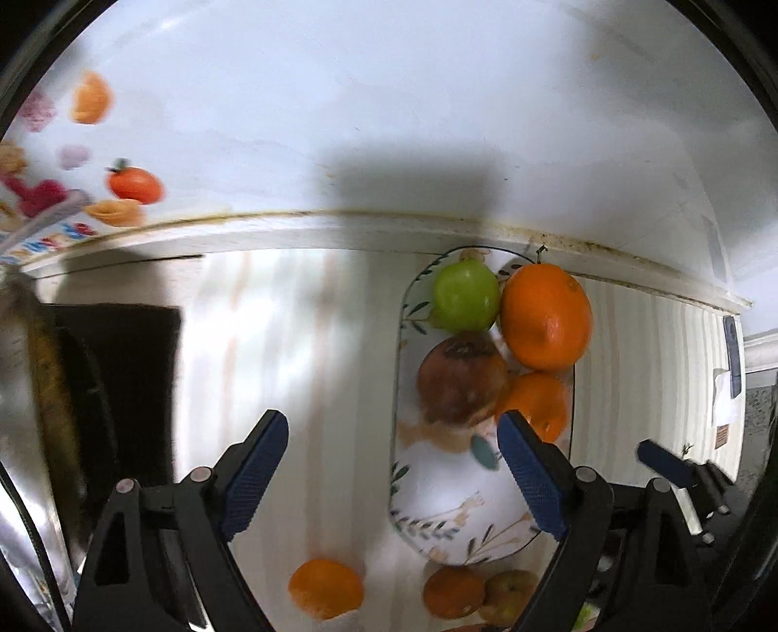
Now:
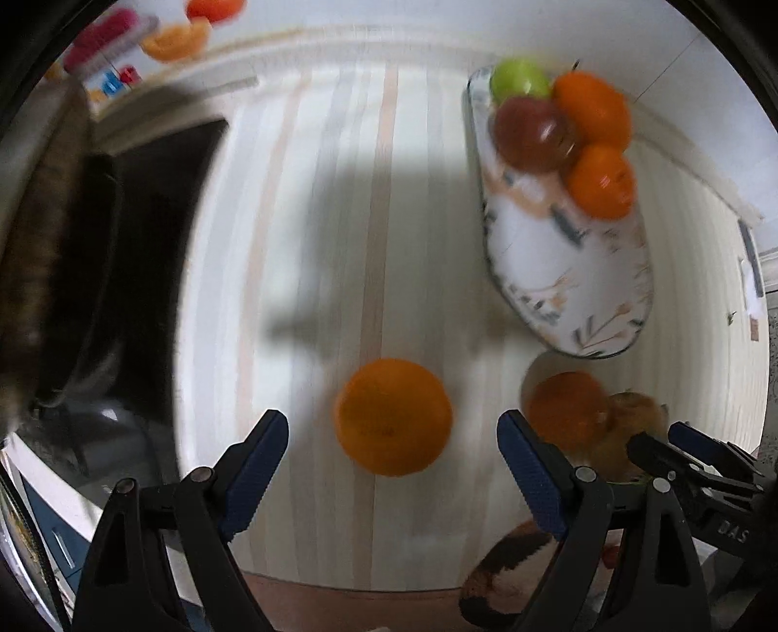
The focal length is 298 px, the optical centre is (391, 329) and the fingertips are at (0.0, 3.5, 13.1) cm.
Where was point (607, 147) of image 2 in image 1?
[546, 377]
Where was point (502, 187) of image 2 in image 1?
[419, 433]
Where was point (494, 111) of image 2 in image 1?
[419, 369]
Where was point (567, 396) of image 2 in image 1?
[444, 593]
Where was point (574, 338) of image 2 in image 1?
[468, 547]
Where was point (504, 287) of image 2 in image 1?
[405, 527]
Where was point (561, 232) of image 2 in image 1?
[476, 461]
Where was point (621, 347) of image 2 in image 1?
[510, 552]
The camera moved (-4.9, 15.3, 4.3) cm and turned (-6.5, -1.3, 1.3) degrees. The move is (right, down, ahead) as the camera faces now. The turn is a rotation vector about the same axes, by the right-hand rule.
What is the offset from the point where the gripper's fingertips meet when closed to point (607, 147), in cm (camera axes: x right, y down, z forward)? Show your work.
In image 1: (546, 377)
Lens distortion: too large to triangulate
Estimated depth ≈ 15.0 cm
Right of the camera ≈ 16.5 cm
Down from the camera ≈ -13.9 cm
Offset = (right, down, depth) - fingertips = (16.5, -13.9, 15.0) - (0.0, 3.5, 13.1) = (16.5, -17.4, 1.9) cm
Would the fingertips close on that exact spot? no
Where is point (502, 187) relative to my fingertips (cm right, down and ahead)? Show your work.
In image 1: (419, 433)
Lens distortion: too large to triangulate
Estimated depth ≈ 18.5 cm
Right of the camera ≈ 7.9 cm
Down from the camera ≈ -10.2 cm
Offset = (right, down, depth) - fingertips = (7.9, -10.2, 18.5) - (0.0, 3.5, 13.1) = (7.9, -13.7, 5.4) cm
Would the fingertips close on that exact spot? no
